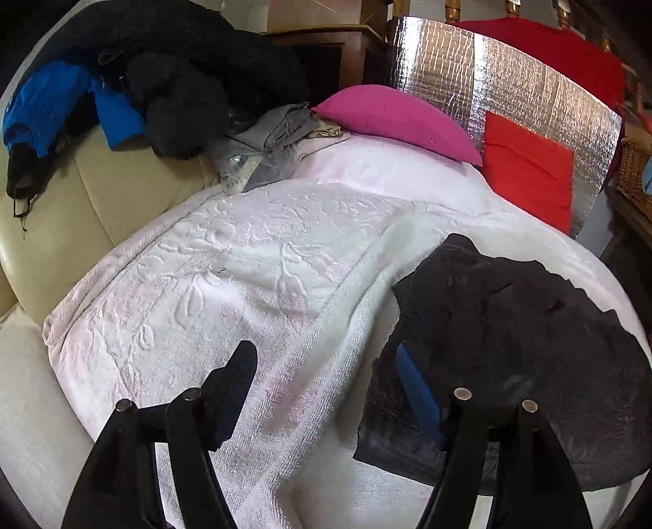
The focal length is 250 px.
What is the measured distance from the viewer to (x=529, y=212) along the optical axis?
54.6cm

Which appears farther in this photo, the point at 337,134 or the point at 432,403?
the point at 337,134

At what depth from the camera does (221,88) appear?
348 mm

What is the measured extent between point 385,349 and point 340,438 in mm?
75

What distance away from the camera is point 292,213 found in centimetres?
38.3

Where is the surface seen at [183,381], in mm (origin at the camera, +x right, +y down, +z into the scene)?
(-121, 88, 178)

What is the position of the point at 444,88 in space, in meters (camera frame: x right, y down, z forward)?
(0.441, -0.700, 0.639)

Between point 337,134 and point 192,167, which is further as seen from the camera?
point 337,134

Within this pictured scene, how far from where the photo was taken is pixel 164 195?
389mm

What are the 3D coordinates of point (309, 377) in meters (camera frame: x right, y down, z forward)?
(-0.011, 0.074, 0.177)

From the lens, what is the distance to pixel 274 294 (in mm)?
249

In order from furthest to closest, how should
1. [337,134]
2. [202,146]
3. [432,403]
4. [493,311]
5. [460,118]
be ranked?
[460,118]
[337,134]
[202,146]
[493,311]
[432,403]

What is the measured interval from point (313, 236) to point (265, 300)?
12.6 centimetres

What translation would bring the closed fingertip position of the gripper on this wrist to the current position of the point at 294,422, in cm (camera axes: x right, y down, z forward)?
(-2.0, 6.3, 1.9)

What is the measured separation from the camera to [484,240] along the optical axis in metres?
0.36

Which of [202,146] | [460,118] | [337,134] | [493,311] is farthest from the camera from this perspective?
[460,118]

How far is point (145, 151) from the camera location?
12.95 inches

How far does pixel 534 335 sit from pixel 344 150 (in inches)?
20.35

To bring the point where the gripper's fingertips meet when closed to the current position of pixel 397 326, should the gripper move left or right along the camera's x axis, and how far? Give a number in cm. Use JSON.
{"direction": "right", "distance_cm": 5.0}

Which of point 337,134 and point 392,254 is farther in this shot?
point 337,134

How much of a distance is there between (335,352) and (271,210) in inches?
10.89

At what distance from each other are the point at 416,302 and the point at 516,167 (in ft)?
2.54

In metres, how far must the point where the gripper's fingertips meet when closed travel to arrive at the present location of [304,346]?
0.07

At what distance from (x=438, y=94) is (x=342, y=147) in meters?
0.56

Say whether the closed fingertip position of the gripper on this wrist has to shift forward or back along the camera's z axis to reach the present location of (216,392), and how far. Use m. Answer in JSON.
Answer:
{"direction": "back", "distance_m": 0.058}

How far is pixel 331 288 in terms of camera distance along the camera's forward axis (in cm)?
25.3

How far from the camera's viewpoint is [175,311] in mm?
233
